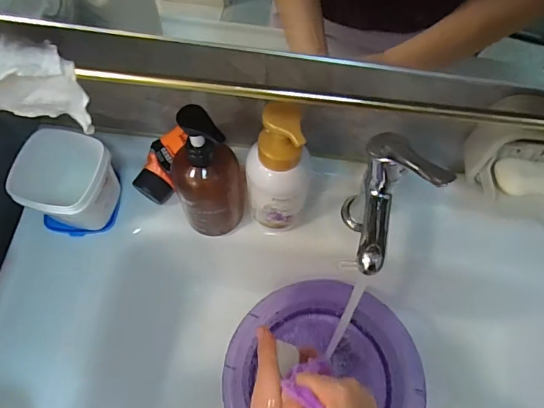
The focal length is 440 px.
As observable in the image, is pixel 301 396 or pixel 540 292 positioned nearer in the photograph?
pixel 301 396

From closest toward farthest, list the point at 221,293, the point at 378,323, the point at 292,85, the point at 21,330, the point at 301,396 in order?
the point at 301,396 → the point at 292,85 → the point at 21,330 → the point at 378,323 → the point at 221,293

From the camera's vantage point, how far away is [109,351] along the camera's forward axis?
0.56m

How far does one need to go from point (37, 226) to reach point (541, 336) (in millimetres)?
695

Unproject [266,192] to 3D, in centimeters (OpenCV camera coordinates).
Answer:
(-0.6, -1.2, 48.5)

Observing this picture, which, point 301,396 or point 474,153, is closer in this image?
point 301,396

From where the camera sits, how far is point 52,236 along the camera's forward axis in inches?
22.15

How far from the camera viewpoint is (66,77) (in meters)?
0.32

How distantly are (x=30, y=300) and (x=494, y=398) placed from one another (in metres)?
0.64

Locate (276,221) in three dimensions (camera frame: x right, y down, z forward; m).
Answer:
(0.005, 0.021, 0.539)

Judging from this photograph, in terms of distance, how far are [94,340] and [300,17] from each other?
47.9 cm

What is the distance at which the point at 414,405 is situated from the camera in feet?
1.81

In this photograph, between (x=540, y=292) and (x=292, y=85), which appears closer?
(x=292, y=85)

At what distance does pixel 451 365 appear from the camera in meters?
0.67

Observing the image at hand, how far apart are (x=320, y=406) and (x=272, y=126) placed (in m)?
0.25

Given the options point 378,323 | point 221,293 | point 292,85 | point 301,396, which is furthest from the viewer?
point 221,293

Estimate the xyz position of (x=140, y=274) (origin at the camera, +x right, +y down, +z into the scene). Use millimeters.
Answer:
(-180, 96, 599)

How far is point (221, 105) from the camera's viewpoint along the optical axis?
0.54 metres

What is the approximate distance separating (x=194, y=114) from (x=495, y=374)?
0.57 m

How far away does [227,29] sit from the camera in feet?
2.44

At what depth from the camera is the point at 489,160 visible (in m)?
0.46

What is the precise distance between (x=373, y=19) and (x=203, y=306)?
1.636 ft

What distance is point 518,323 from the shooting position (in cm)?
63.3
